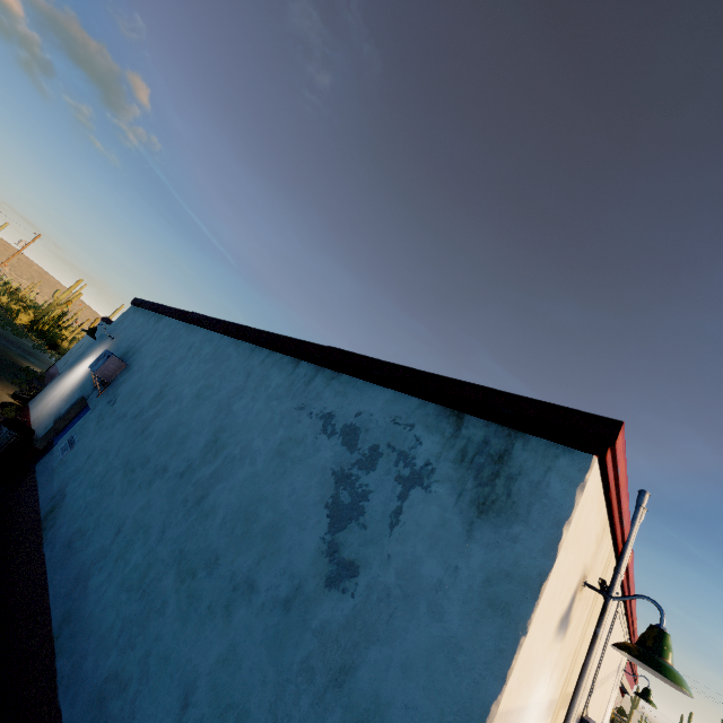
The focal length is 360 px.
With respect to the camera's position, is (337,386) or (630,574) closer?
(337,386)

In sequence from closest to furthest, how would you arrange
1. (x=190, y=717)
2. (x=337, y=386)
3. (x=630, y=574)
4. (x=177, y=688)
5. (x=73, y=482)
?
(x=190, y=717) → (x=177, y=688) → (x=337, y=386) → (x=630, y=574) → (x=73, y=482)

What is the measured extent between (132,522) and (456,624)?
4.13 m

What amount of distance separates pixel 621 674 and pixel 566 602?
980 centimetres

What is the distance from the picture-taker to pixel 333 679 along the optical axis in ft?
7.73

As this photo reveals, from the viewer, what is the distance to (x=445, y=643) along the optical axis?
2.18 meters

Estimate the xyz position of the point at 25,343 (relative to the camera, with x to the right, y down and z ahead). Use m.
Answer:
(-27.25, -1.42, 29.31)

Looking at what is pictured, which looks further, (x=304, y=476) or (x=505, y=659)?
(x=304, y=476)

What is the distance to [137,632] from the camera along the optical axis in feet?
11.1

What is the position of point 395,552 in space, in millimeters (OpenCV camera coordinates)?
(254, 1412, 2666)

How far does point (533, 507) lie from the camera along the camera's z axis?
2402 millimetres

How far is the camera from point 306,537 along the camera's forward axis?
3.12 meters

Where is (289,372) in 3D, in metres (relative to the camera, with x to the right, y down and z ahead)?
(-0.96, 0.14, 4.84)

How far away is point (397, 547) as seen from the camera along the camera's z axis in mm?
2688

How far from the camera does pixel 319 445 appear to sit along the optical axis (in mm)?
3732

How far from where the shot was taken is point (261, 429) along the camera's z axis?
14.3 ft

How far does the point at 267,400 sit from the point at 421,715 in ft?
11.2

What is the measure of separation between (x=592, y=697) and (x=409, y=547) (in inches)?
200

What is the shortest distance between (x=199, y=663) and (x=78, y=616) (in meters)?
2.09

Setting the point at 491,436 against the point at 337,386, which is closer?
the point at 491,436

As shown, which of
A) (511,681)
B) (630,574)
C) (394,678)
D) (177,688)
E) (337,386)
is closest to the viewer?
(511,681)

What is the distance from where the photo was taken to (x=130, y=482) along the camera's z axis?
16.7ft

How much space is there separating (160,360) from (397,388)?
233 inches
